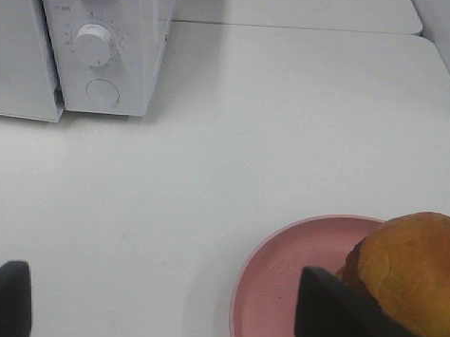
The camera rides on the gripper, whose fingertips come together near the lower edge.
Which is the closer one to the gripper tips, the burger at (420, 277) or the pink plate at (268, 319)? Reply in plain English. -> Weighing the burger at (420, 277) against the pink plate at (268, 319), the one closer to the hand is the burger.
